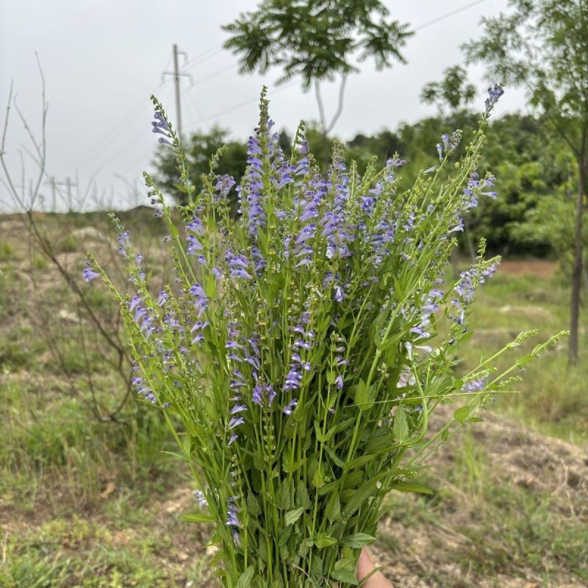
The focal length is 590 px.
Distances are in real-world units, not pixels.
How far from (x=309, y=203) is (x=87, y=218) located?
7.13 metres

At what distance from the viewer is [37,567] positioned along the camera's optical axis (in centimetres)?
245

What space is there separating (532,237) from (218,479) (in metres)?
10.5

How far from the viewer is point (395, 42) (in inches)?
297

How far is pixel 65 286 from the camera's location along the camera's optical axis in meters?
5.64

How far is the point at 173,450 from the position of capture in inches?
137

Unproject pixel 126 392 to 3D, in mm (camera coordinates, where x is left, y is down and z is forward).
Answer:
(1087, 638, 3805)

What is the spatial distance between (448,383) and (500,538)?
215 centimetres

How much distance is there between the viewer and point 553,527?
3.05m

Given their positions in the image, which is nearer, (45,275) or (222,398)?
(222,398)

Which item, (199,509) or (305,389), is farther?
(199,509)

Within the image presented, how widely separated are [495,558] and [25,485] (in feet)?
8.05

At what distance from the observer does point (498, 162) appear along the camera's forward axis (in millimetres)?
8203

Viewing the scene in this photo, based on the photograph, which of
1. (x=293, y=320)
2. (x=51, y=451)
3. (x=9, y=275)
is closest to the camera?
(x=293, y=320)

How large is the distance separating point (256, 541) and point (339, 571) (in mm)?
175

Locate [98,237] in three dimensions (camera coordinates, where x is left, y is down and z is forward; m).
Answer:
(1.46, -0.42, 4.37)

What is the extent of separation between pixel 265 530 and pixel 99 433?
2.65 metres

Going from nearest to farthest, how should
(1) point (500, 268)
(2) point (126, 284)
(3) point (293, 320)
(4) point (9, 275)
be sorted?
(3) point (293, 320)
(2) point (126, 284)
(4) point (9, 275)
(1) point (500, 268)

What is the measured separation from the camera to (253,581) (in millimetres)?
1180

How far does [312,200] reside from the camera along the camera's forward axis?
109 centimetres

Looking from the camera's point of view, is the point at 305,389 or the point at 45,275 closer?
the point at 305,389

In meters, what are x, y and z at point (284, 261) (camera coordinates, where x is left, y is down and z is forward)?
(0.02, -0.06, 1.09)

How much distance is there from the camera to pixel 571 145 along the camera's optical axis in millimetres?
5805
